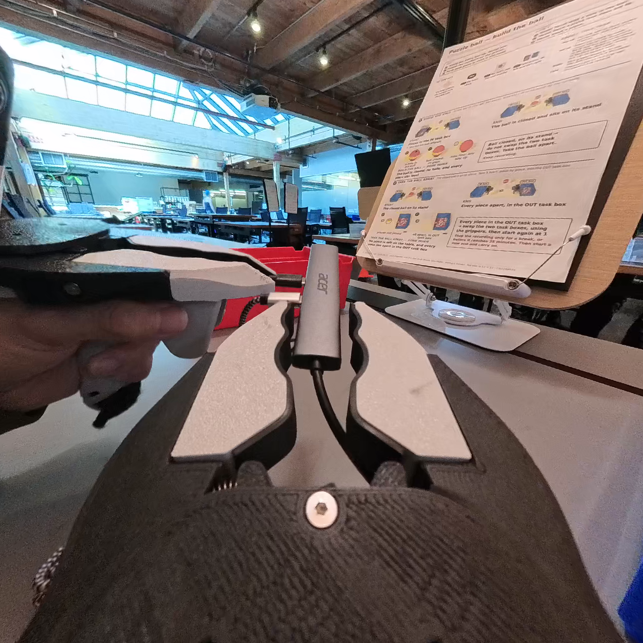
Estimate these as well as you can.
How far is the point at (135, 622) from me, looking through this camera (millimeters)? 38 mm.
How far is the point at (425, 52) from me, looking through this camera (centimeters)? 440.1 cm.
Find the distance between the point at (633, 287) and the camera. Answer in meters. 1.155 m.
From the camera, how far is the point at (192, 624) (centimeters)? 3.8 cm.
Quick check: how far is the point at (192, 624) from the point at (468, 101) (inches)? 24.4 in.
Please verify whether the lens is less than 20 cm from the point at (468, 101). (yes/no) No.
